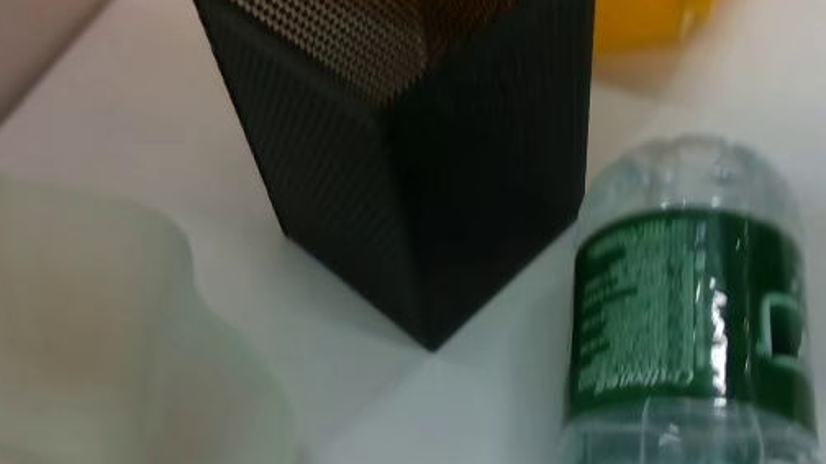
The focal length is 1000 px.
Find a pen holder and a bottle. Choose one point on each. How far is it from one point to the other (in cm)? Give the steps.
Pen holder: pixel (415, 104), depth ≈ 22.0 cm
Bottle: pixel (687, 384), depth ≈ 22.1 cm
Difference in the image plane ≈ 8.6 cm
Depth difference = 22.1 − 22.0 = 0.1 cm
Total distance = √(difference in the image plane² + depth difference²) = √(8.6² + 0.1²) = 8.6 cm
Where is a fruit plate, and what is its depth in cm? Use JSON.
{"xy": [87, 353], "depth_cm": 28.7}
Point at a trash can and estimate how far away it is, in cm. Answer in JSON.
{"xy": [484, 163], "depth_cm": 25.5}
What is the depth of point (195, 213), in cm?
33.9
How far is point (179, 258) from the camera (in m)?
0.26
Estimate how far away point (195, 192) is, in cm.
34.4
